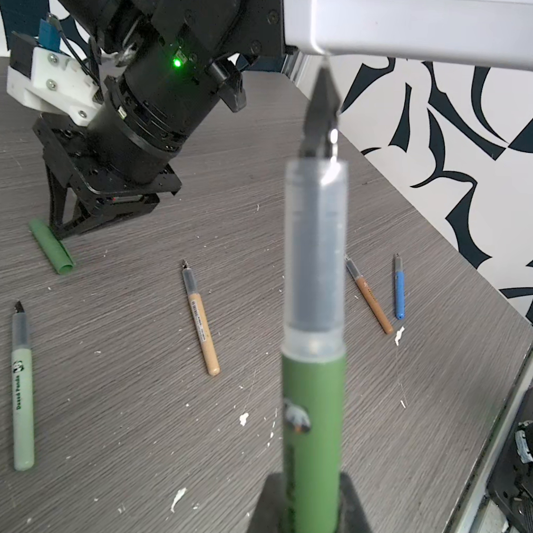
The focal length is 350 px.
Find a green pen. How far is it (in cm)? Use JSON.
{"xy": [23, 423], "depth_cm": 23.9}
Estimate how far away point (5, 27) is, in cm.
45.1
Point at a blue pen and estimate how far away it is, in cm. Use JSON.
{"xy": [399, 272], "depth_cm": 52.3}
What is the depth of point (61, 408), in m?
0.260
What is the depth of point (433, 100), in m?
0.664
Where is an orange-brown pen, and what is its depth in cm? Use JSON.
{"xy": [195, 302], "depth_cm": 34.6}
